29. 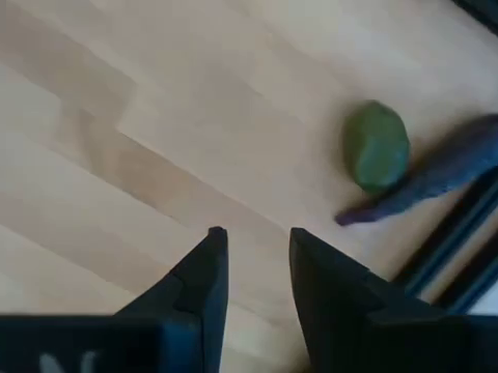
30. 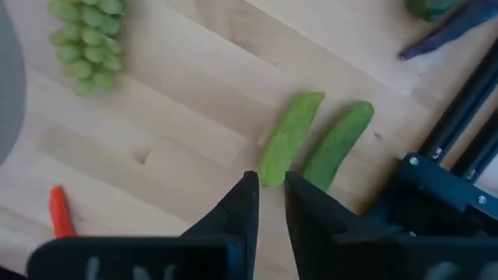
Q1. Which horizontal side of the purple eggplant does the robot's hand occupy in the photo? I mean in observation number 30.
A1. Left

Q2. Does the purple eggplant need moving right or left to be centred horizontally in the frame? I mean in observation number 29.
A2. Left

